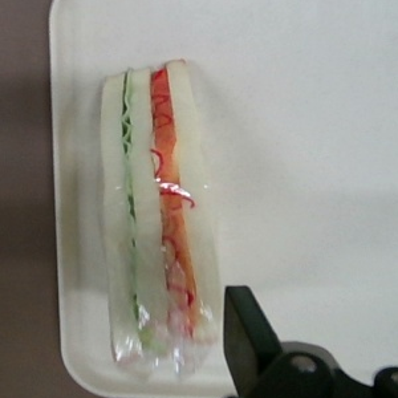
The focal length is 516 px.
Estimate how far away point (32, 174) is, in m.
0.32
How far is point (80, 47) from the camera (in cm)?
29.5
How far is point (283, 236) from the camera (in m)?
0.31
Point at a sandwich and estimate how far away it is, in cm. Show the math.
Location: (158, 218)
Edges: (102, 224), (212, 216)
Size in the image = sqrt((212 - 102)^2 + (224 - 216)^2) = 110 px
Actual size ≈ 5.3 cm
Distance = focal length * actual size / size in the image = 516 * 5.3 / 110 = 24.9 cm
